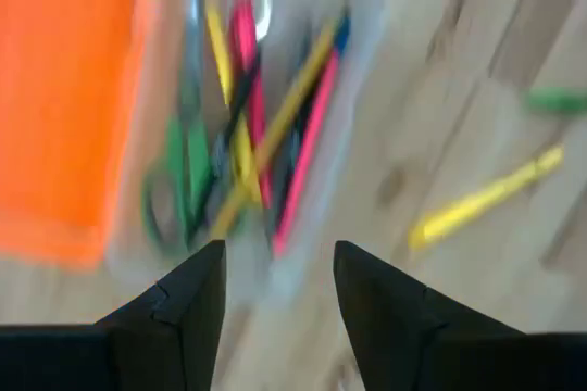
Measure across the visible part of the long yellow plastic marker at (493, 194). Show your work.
True span ≈ 13.6 cm
Edges: (409, 241), (562, 156)
Apparent span = √((562 - 409)² + (241 - 156)²) = 175 px
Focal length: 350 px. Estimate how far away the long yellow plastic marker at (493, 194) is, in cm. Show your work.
Distance from the camera = focal length × true span / apparent span = 350 × 13.6 / 175 = 27.2 cm
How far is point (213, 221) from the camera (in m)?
0.257
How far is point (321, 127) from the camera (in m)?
0.252
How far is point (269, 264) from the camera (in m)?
0.276
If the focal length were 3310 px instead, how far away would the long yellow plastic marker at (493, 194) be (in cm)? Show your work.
Distance from the camera = focal length × true span / apparent span = 3310 × 13.6 / 175 = 257.2 cm
